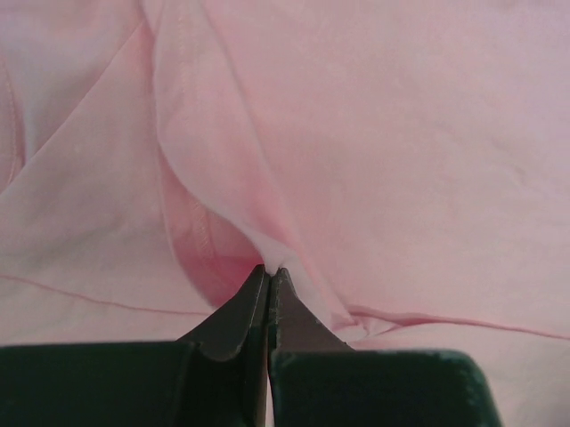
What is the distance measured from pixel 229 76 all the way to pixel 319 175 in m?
0.070

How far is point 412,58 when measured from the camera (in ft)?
0.621

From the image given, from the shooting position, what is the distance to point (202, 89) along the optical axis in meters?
0.157

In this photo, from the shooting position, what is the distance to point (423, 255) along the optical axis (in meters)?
0.226

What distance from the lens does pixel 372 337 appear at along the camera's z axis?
225 mm

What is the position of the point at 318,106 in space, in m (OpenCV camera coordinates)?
(0.015, -0.058, 0.183)

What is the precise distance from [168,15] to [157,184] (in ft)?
0.242

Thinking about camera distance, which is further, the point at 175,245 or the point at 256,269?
the point at 175,245

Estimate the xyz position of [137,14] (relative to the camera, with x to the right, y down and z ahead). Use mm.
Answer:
(-66, -87, 148)

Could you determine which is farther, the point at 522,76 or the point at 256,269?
the point at 522,76

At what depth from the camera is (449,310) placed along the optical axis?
0.803ft

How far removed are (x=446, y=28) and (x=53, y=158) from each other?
210 mm

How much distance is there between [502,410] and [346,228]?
231mm

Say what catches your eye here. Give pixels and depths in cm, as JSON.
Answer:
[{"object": "pink cloth", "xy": [268, 258], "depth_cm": 17.5}]

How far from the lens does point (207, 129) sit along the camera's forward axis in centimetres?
16.1

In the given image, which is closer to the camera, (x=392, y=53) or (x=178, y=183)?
(x=178, y=183)

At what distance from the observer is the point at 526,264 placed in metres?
0.253

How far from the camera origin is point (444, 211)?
0.726ft
